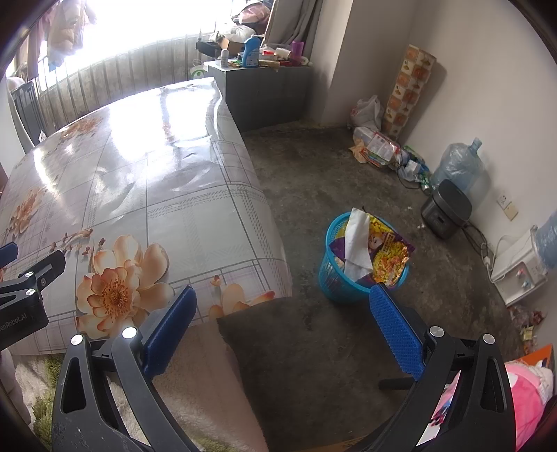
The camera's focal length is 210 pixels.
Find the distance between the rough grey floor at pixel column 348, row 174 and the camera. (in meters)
Approximately 1.072 m.
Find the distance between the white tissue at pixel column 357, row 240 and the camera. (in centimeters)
About 54.2 cm from the camera.
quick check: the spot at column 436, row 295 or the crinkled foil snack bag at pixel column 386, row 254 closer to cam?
The crinkled foil snack bag at pixel column 386, row 254 is closest.
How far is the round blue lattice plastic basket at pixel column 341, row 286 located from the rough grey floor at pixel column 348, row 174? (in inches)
Roughly 28.4 in in a straight line.
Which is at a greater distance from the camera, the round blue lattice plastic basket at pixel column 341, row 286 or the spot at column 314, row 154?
I'd go with the spot at column 314, row 154.
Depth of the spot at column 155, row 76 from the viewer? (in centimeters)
146.9 cm, roughly.
